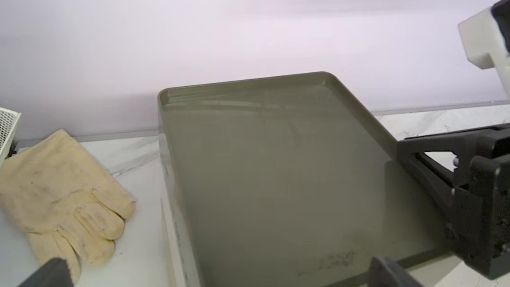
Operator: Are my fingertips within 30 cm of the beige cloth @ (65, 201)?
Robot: nope
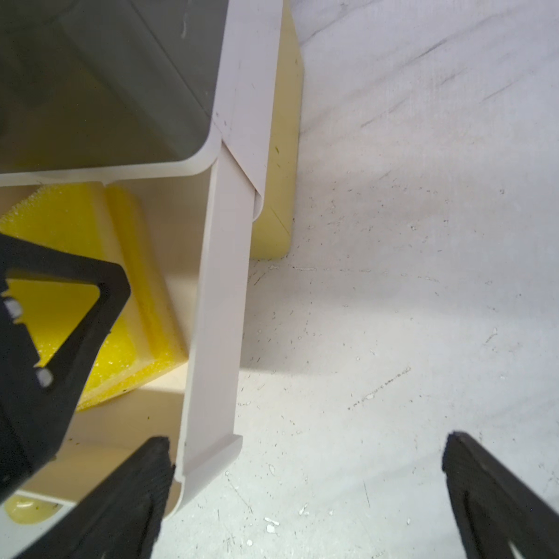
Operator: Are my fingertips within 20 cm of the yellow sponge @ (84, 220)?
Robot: yep
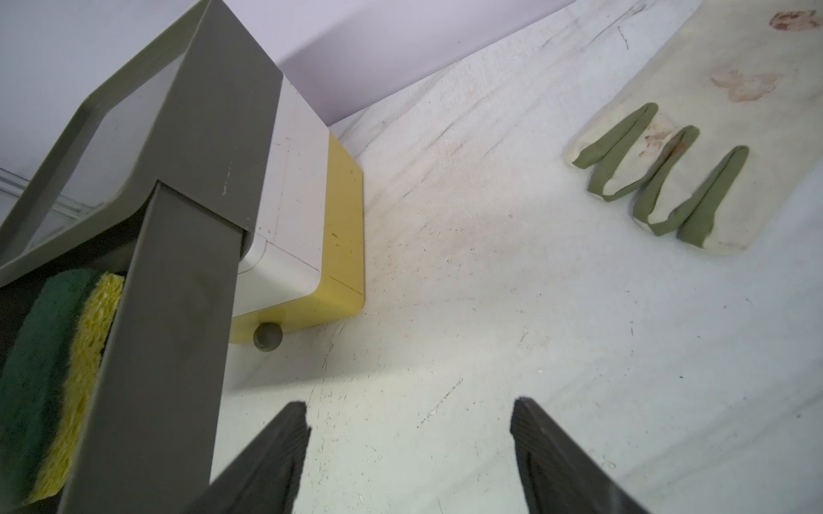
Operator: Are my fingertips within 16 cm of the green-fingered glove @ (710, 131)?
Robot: nope
